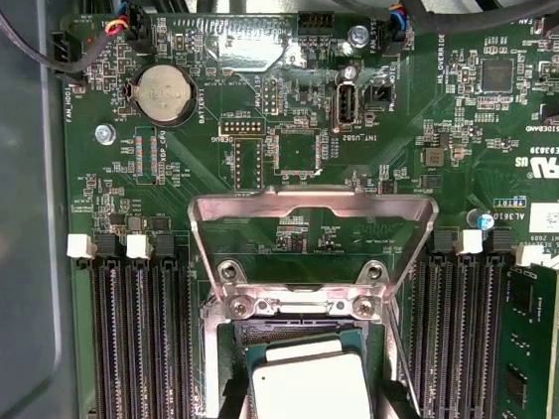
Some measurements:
> Looking at this photo, what's the depth of point (499, 401)? Measure in centimeters. Reply in plain English.
It's 14.6 centimetres away.
> Find the real distance, not the image one, between point (297, 315) and point (499, 401). Measure in centimeters. Reply in plain English.
Estimated: 8.5 centimetres.
> Check whether the distance from the camera to point (19, 267) exceeds 6 centimetres. True or false?
True.
